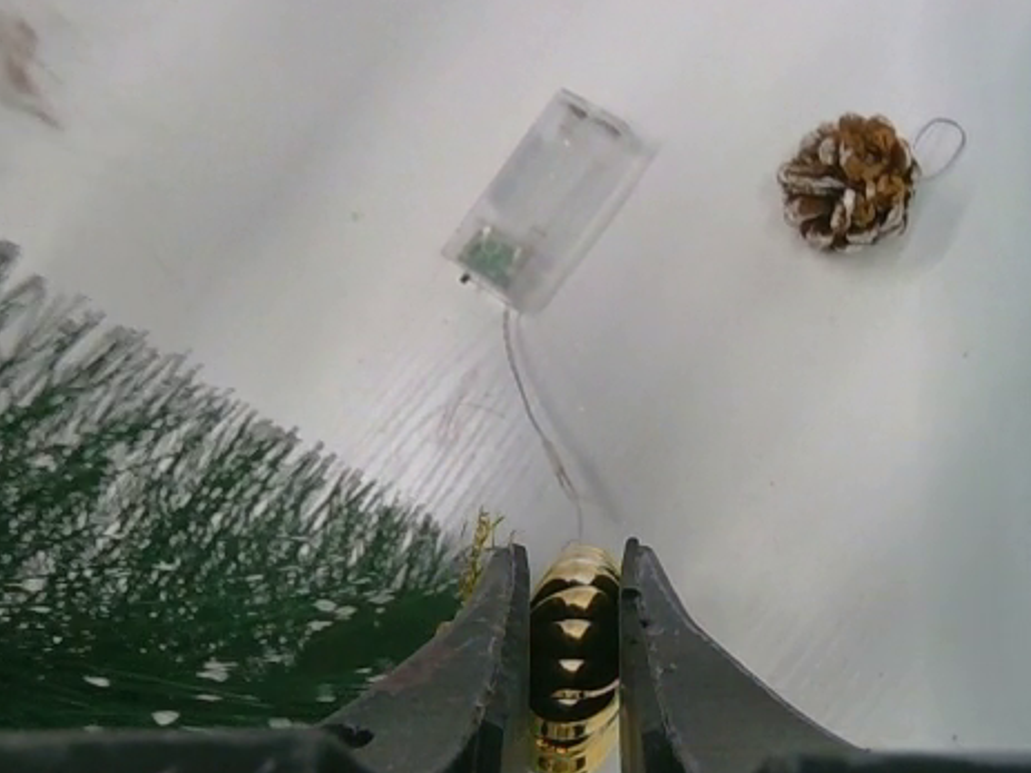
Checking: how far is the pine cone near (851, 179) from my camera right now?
about 27.1 centimeters
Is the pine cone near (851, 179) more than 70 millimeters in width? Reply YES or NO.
NO
